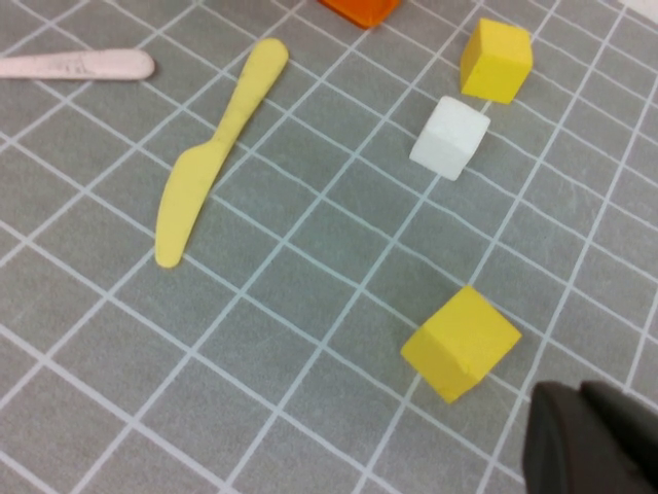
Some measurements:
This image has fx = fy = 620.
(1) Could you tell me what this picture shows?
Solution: A grey surface marked with a white grid holds some coloured blocks, a yellow knife, a pale pink handle and part of an orange-red object, with a dark gripper part in the corner.
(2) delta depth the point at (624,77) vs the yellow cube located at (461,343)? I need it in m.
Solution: About 0.188 m
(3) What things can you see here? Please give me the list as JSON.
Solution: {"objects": ["yellow knife", "pale pink handle", "yellow block", "yellow block", "white block", "orange-red object", "grey surface with white grid lines", "dark gripper part"]}
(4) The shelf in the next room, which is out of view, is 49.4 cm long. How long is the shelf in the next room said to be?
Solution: 49.4 cm
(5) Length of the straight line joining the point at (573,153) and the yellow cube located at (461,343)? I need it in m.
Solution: About 0.198 m
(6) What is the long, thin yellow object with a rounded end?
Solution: A toy-like or plastic knife
